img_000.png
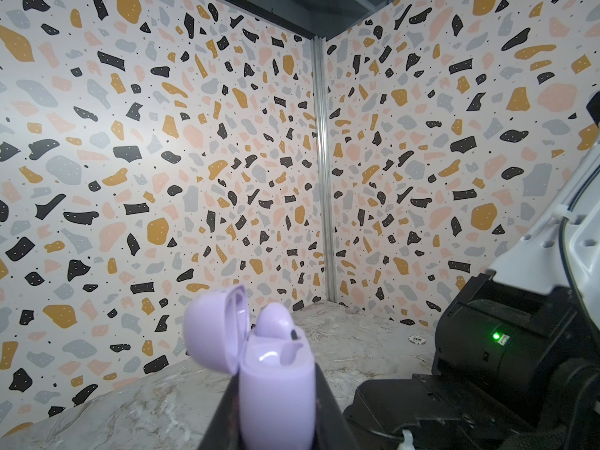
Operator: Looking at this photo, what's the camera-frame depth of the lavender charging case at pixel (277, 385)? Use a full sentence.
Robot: The range from the camera to the lavender charging case at pixel (277, 385) is 5.9 cm.
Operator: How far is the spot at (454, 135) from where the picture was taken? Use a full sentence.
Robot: The picture puts the spot at (454, 135) at a depth of 74.4 cm.
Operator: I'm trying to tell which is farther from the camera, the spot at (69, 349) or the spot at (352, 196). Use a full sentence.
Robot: Of the spot at (69, 349) and the spot at (352, 196), the camera is farther from the spot at (352, 196).
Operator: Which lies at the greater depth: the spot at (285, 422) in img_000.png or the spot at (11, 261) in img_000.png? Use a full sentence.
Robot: When the spot at (285, 422) in img_000.png and the spot at (11, 261) in img_000.png are compared by camera distance, the farther is the spot at (11, 261) in img_000.png.
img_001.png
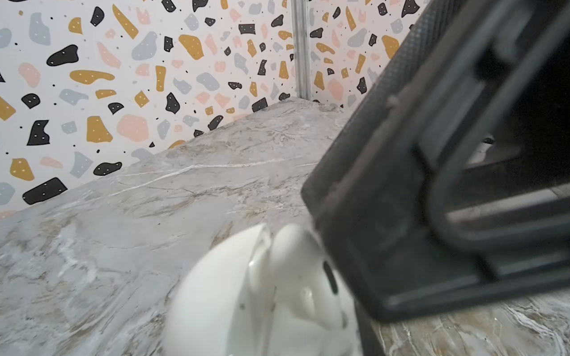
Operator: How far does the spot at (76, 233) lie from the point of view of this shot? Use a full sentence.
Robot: The spot at (76, 233) lies at roughly 47.5 cm from the camera.
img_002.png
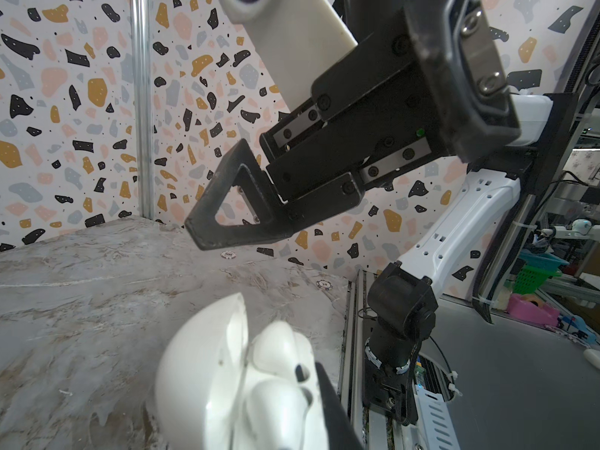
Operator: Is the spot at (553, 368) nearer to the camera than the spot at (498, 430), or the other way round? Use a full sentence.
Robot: Of the two, the spot at (498, 430) and the spot at (553, 368), the one nearest the camera is the spot at (498, 430).
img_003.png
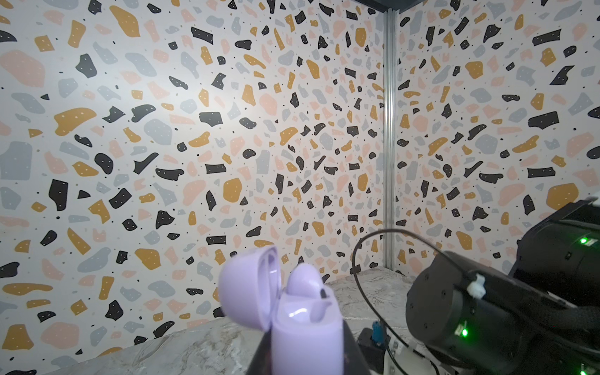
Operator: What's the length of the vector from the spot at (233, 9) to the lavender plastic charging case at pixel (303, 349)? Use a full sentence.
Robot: The straight-line distance between the spot at (233, 9) and the lavender plastic charging case at pixel (303, 349) is 78.3 cm.
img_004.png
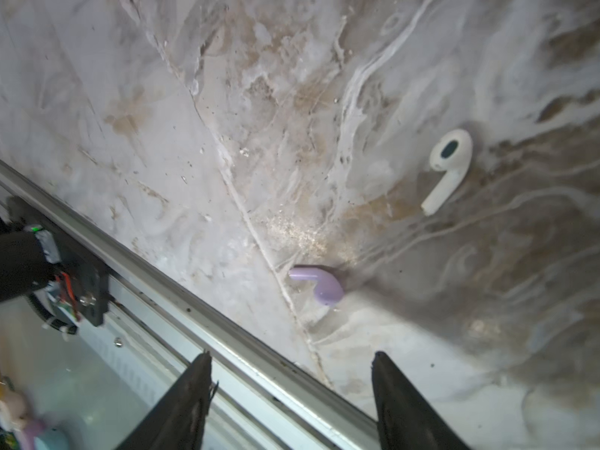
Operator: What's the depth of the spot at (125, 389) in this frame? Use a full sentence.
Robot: Along the camera's viewing axis, the spot at (125, 389) is 26.7 cm out.
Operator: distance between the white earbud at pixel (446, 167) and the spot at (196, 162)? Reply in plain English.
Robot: Straight-line distance, the white earbud at pixel (446, 167) to the spot at (196, 162): 14.3 cm.
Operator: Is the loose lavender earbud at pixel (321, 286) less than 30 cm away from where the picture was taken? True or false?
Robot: true
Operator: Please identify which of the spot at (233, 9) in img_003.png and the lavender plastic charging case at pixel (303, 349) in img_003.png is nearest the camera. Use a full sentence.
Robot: Of the spot at (233, 9) in img_003.png and the lavender plastic charging case at pixel (303, 349) in img_003.png, the shallower in depth is the lavender plastic charging case at pixel (303, 349) in img_003.png.
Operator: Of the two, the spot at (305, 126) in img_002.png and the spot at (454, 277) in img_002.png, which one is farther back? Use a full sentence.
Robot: Between the spot at (454, 277) in img_002.png and the spot at (305, 126) in img_002.png, the one that lies farther from the camera is the spot at (454, 277) in img_002.png.
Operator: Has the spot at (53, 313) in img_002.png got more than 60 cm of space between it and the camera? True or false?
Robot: false
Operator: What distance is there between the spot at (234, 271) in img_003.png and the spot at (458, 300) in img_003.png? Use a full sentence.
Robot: The segment joining the spot at (234, 271) in img_003.png and the spot at (458, 300) in img_003.png has a length of 16.3 cm.
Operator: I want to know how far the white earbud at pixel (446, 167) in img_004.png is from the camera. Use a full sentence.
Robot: Relative to the camera, the white earbud at pixel (446, 167) in img_004.png sits at a depth of 9.6 cm.
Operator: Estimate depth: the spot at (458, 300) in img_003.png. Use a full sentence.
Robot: Along the camera's viewing axis, the spot at (458, 300) in img_003.png is 15.9 cm out.
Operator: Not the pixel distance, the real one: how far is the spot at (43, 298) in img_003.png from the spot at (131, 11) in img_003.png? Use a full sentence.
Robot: The real-world distance between the spot at (43, 298) in img_003.png and the spot at (131, 11) in img_003.png is approximately 59.2 cm.
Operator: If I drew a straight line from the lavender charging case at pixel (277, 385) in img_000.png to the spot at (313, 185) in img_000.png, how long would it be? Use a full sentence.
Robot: Measured in 3D, the distance from the lavender charging case at pixel (277, 385) in img_000.png to the spot at (313, 185) in img_000.png is 95.0 cm.
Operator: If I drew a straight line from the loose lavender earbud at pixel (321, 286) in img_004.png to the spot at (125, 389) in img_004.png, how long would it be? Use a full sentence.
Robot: The actual distance between the loose lavender earbud at pixel (321, 286) in img_004.png and the spot at (125, 389) in img_004.png is close to 27.4 cm.
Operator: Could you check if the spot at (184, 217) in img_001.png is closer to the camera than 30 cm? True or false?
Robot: false
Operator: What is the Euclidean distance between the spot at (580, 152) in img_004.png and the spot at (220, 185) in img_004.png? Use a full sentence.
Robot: Going straight from the spot at (580, 152) in img_004.png to the spot at (220, 185) in img_004.png covers 16.4 cm.
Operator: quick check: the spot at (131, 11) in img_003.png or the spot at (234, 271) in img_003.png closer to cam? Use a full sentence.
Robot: Between the spot at (234, 271) in img_003.png and the spot at (131, 11) in img_003.png, the nearer to the camera turns out to be the spot at (234, 271) in img_003.png.
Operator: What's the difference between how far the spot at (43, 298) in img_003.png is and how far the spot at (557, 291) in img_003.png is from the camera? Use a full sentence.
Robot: Depth-wise, the spot at (43, 298) in img_003.png exceeds the spot at (557, 291) in img_003.png by 31.6 cm.
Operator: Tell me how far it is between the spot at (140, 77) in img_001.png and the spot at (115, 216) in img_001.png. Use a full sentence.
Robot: A straight line from the spot at (140, 77) in img_001.png to the spot at (115, 216) in img_001.png would be 27.5 cm long.
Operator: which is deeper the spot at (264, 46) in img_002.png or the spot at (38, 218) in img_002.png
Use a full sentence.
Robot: Between the spot at (264, 46) in img_002.png and the spot at (38, 218) in img_002.png, the greater distance from the camera belongs to the spot at (38, 218) in img_002.png.
